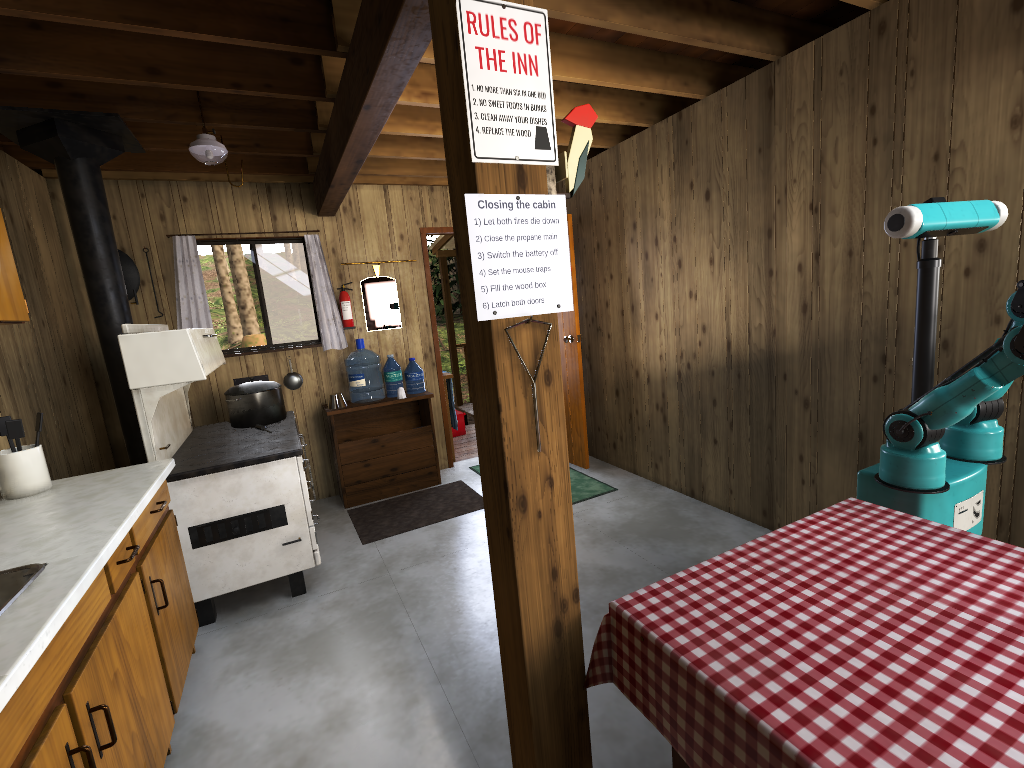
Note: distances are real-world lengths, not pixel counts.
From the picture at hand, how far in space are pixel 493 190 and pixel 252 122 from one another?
231.2cm

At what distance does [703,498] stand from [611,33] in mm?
2699

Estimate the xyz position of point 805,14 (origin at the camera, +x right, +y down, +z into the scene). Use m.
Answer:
(1.395, -1.756, 2.276)

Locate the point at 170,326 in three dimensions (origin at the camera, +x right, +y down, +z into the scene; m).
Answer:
(-2.364, -0.398, 3.315)

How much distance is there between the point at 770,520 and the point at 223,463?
2.90 m

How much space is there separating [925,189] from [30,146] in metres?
3.90

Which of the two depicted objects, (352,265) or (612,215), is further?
(352,265)

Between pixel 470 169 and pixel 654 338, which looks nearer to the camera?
pixel 470 169

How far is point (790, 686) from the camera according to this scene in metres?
0.78

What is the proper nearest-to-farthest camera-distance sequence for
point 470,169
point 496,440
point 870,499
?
point 470,169
point 496,440
point 870,499

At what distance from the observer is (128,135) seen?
2.41 metres

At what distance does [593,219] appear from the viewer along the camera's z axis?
12.242 feet

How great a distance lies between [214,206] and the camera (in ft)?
11.00

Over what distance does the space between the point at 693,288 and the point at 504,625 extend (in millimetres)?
2471

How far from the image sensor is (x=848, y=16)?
2.33m

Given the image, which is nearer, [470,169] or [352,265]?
[470,169]

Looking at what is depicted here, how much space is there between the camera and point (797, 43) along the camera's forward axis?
2.31 metres

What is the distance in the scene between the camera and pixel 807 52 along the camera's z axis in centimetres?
217.0

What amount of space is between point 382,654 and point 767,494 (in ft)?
7.15

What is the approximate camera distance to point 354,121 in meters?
1.96

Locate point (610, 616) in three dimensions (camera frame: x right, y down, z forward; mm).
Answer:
(214, 505, 1040)

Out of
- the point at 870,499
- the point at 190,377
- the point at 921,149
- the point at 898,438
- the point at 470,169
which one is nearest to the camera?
the point at 470,169

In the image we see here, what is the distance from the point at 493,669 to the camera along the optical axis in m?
1.89
